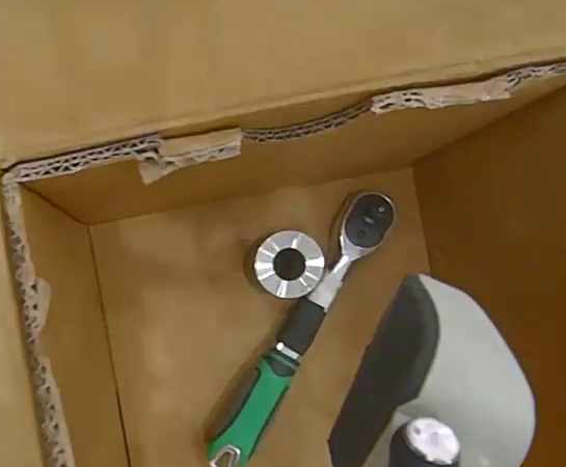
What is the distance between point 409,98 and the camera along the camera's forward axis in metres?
0.216

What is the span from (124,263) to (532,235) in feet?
0.760

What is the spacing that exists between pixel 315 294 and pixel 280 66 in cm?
18.0

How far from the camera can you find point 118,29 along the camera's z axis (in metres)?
0.165

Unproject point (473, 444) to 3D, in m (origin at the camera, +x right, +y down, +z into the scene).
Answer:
(0.030, 0.035, 0.088)

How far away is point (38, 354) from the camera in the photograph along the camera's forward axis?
179mm

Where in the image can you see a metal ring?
(288, 267)

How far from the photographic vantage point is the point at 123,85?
17.7 cm

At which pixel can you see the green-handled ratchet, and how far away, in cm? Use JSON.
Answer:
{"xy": [284, 363], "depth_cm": 32.4}

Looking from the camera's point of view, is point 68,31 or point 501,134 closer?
point 68,31

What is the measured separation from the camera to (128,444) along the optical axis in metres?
0.316

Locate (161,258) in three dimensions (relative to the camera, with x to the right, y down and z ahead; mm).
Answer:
(-83, 21, 333)

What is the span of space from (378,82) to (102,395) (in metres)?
0.216

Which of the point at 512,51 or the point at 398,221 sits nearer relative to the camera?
the point at 512,51

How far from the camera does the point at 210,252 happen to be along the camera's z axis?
13.38 inches

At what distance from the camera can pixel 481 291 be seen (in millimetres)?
318

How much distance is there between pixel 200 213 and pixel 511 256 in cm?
18.0

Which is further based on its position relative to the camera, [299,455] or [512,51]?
[299,455]

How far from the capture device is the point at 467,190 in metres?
0.316
